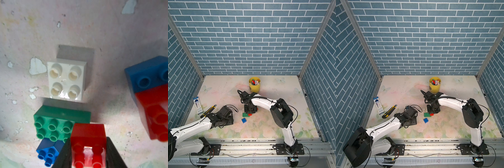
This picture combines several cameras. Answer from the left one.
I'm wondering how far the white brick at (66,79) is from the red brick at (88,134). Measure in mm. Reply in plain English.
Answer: Straight-line distance, the red brick at (88,134) to the white brick at (66,79): 51 mm.
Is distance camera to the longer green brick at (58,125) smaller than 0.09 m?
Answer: nope
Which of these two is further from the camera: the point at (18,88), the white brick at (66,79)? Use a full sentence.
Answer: In this photo, of the point at (18,88) and the white brick at (66,79), the more distant one is the point at (18,88).
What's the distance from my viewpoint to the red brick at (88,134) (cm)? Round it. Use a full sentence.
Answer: The red brick at (88,134) lies at roughly 8 cm from the camera.
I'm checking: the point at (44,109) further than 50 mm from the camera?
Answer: yep
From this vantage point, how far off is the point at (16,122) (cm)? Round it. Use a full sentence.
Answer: The camera sees the point at (16,122) at a depth of 14 cm.
